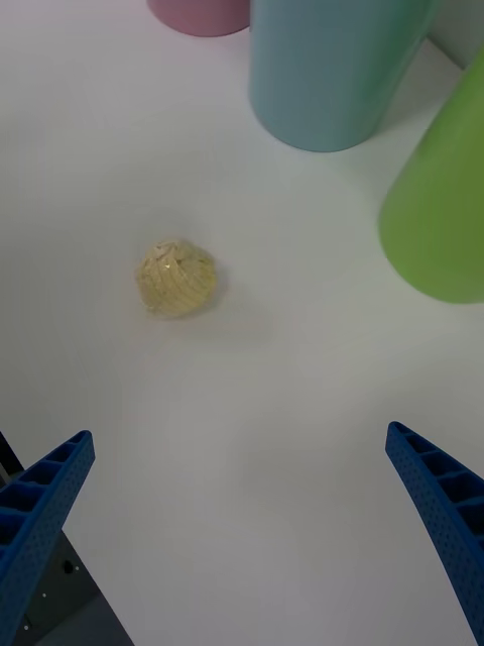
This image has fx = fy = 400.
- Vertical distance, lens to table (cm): 35
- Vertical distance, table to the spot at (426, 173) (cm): 10
